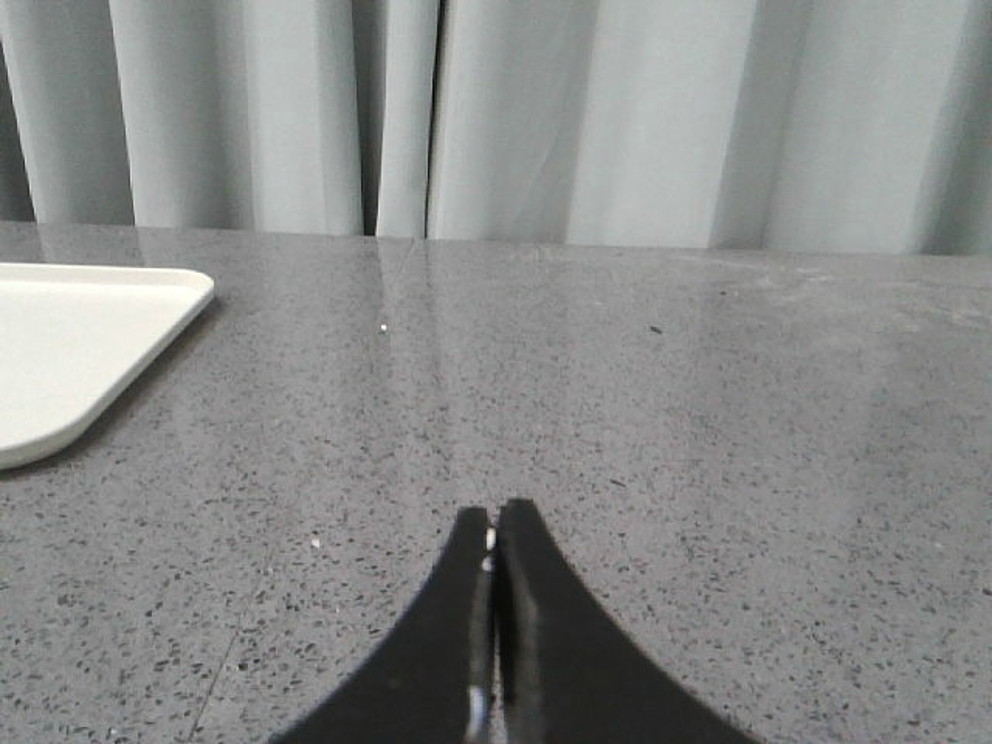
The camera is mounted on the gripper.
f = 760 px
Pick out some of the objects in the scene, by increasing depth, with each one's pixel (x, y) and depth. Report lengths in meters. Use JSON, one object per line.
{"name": "white tray", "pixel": [73, 338], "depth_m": 0.410}
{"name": "white curtain", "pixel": [772, 124], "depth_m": 0.605}

